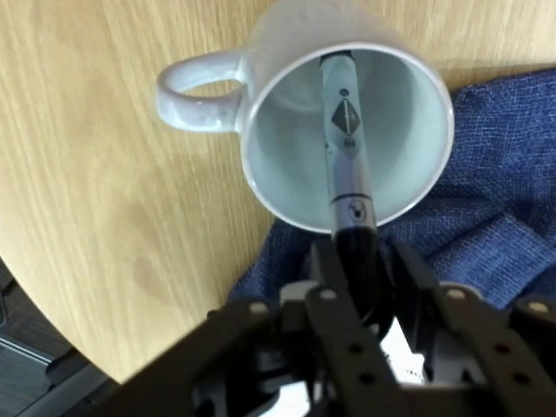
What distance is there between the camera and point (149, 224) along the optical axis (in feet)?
1.181

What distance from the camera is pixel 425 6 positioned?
29.1 centimetres

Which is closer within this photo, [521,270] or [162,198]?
[162,198]

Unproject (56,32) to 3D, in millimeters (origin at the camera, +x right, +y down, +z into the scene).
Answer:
(-127, -100, 280)

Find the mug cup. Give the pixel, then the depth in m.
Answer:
(285, 26), 0.218 m

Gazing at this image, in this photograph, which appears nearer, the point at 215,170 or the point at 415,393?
the point at 415,393

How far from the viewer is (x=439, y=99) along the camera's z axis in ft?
0.653

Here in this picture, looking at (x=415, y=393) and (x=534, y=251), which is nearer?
(x=415, y=393)

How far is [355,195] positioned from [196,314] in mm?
281

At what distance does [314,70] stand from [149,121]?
0.110 metres

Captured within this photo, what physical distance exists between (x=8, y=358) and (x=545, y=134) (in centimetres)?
157.9

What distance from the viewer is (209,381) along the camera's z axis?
0.096 m

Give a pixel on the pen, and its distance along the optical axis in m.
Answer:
(345,133), 0.190 m

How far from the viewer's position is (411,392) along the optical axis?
9.4cm

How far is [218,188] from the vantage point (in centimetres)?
34.7

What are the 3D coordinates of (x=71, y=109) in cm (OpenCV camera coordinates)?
(-12.9, -6.2, 30.5)

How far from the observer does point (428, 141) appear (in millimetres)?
222

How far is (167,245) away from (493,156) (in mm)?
250

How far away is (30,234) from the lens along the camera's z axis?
0.356 metres
